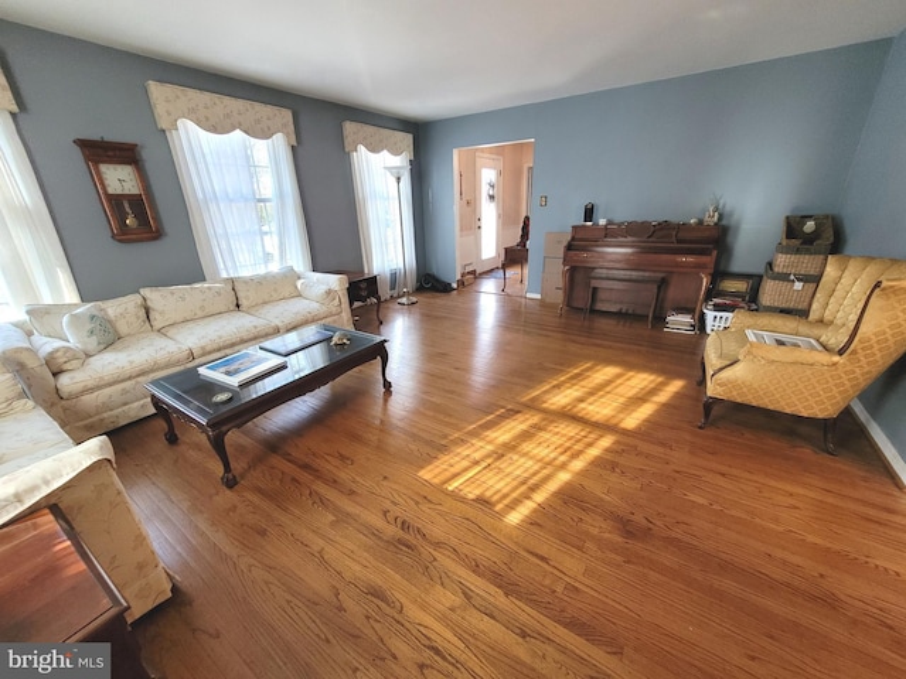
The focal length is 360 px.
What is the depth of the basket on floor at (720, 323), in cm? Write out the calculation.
Opposite edges: (703, 317), (732, 317)
Physical size ≈ 29.5 cm
Size in the image = 732 - 703 = 29 px
Distance from the camera = focal length * physical size / size in the image = 360 * 29.5 / 29 = 366.2 cm
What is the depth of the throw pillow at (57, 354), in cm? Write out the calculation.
Opposite edges: (29, 338), (84, 361)
Physical size ≈ 37.1 cm
Size in the image = sqrt((84 - 29)^2 + (361 - 338)^2) = 60 px
Distance from the camera = focal length * physical size / size in the image = 360 * 37.1 / 60 = 222.6 cm
